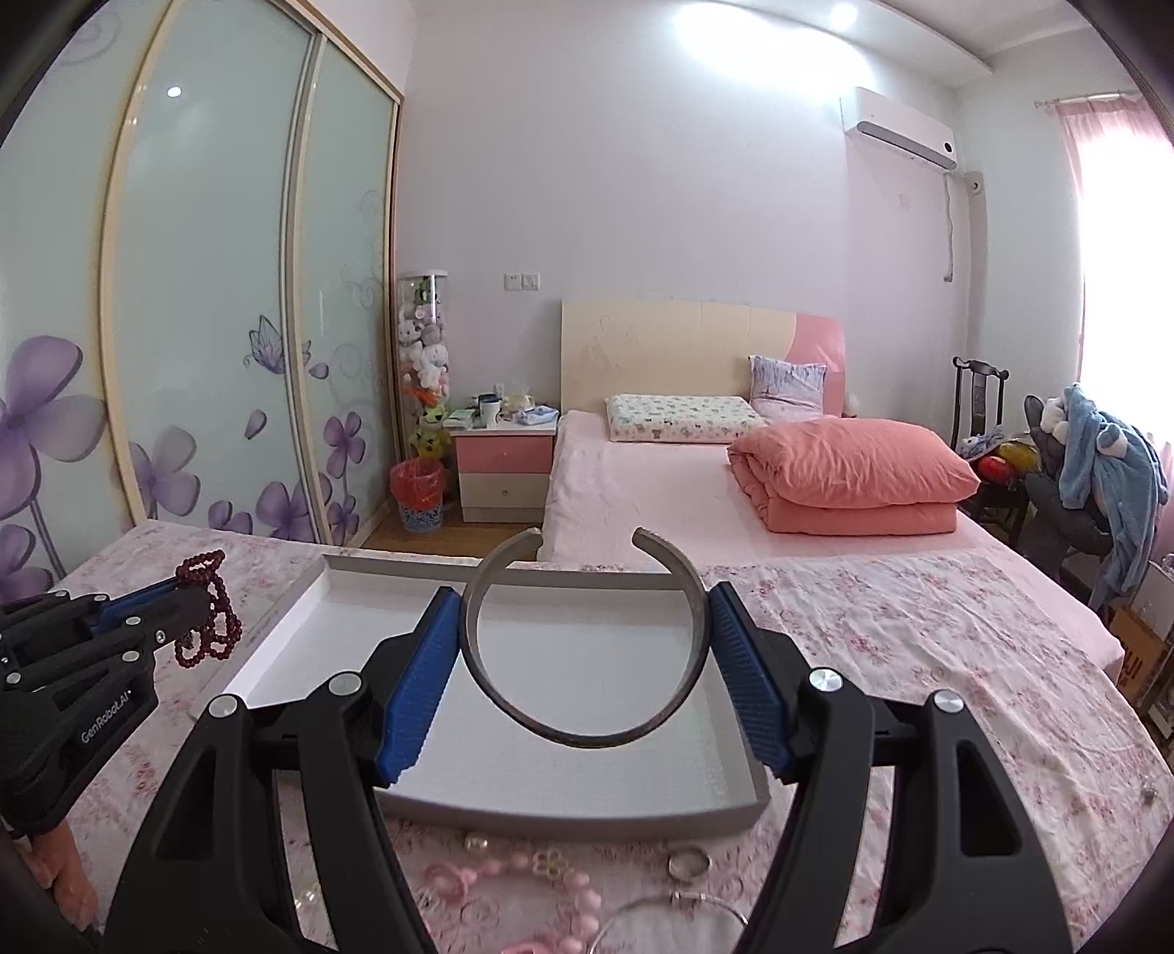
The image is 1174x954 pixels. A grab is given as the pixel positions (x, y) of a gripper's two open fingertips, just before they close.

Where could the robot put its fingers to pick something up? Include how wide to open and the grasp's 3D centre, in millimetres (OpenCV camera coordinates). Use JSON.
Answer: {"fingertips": [[577, 811], [588, 866]], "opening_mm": 33, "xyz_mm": [-2, 169, 162]}

